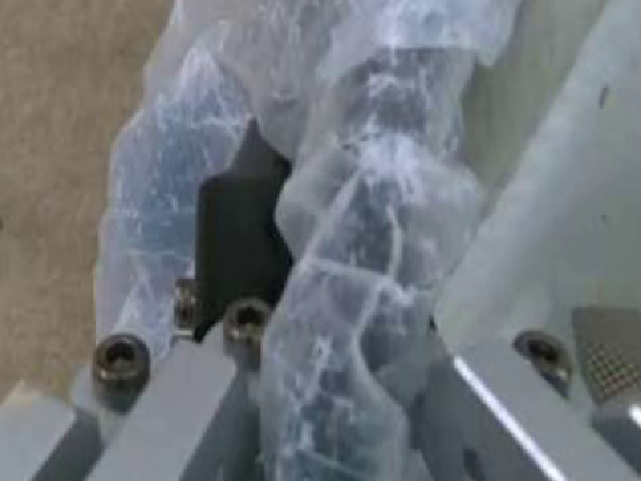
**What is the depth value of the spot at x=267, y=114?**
13.6 cm

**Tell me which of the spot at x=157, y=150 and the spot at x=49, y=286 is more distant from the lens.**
the spot at x=49, y=286

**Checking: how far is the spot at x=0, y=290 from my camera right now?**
36.6 cm

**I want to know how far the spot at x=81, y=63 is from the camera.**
39.6 cm

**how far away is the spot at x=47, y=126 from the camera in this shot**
38.6 cm

